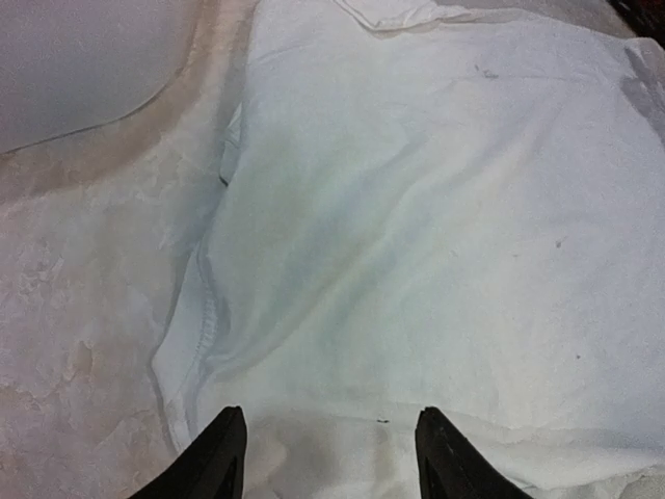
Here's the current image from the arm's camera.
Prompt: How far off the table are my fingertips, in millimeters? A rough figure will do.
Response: I'd estimate 81mm.

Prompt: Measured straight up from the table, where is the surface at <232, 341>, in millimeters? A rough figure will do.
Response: It's 0mm up.

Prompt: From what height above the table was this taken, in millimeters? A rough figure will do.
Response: The camera is at 185mm.

